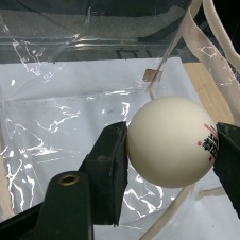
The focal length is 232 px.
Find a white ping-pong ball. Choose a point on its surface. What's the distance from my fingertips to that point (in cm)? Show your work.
Where the fingertips would meet: at (170, 140), depth ≈ 11.2 cm
White ping-pong ball: at (172, 140), depth ≈ 8.0 cm
Forward = object depth - fingertip depth = 8.0 - 11.2 = -3.2 cm
Right of the fingertips ≈ -0.2 cm
Down from the fingertips ≈ -0.2 cm
Straight-line distance = √(forward² + right² + down²) = √((-3.2)² + (-0.2)² + (-0.2)²) = 3.2 cm
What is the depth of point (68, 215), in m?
0.054
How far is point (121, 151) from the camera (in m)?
0.083
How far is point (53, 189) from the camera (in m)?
0.063
